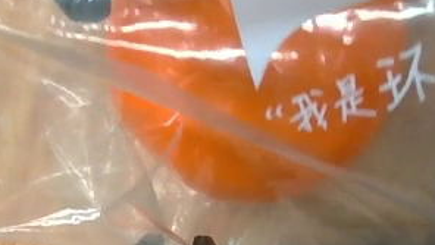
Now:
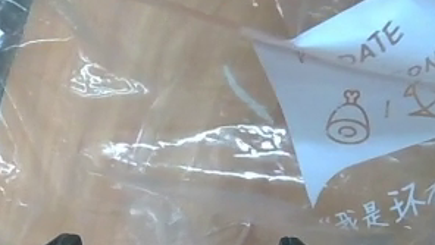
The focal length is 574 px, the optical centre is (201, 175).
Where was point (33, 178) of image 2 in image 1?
out of view
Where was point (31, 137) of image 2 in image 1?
out of view
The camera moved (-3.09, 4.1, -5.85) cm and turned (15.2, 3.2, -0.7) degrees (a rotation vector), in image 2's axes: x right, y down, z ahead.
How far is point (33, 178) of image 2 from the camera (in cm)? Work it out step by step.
In image 1: out of view, so can't triangulate
Estimated depth ≈ 26.2 cm
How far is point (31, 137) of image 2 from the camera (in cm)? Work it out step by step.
In image 1: out of view, so can't triangulate
Estimated depth ≈ 26.6 cm
